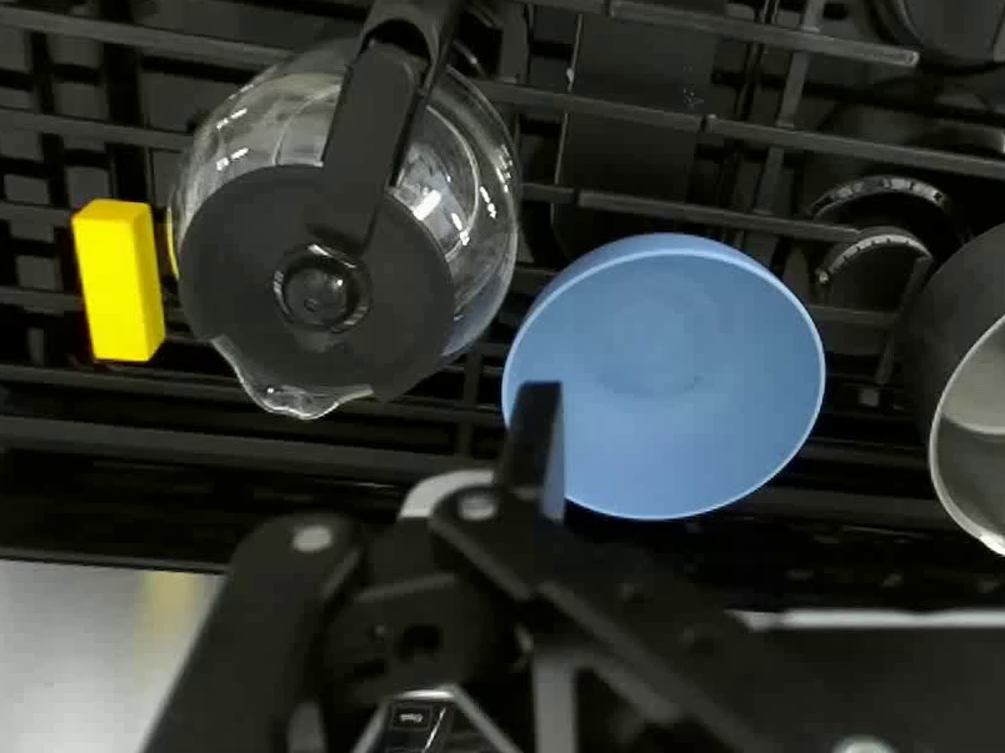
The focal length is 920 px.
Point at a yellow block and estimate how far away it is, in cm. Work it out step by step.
Location: (119, 282)
Opposite edges: (109, 200), (128, 360)
Size in pixels = sqrt((128 - 109)^2 + (360 - 200)^2) = 161 px
Real size: about 8.4 cm
Depth = focal length * real size / size in pixels = 920 * 8.4 / 161 = 48.0 cm
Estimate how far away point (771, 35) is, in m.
0.46
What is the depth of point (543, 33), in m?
0.46
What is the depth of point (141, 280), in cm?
47.1
